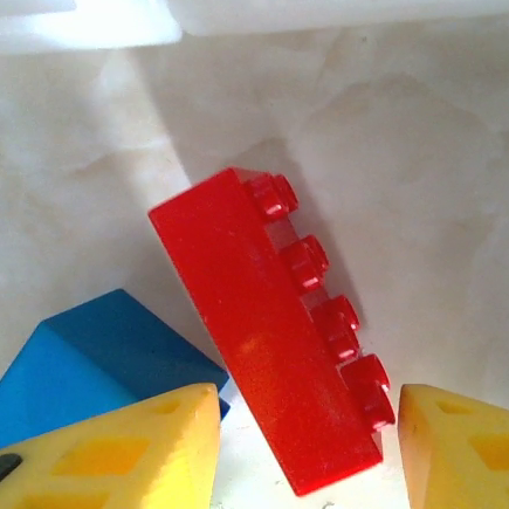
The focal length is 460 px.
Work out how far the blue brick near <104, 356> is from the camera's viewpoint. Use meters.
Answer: About 0.10 meters
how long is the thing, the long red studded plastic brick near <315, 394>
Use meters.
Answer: About 0.06 meters
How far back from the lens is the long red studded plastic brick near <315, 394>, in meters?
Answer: About 0.09 meters
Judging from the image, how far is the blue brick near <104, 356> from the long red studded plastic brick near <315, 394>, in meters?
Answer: About 0.05 meters
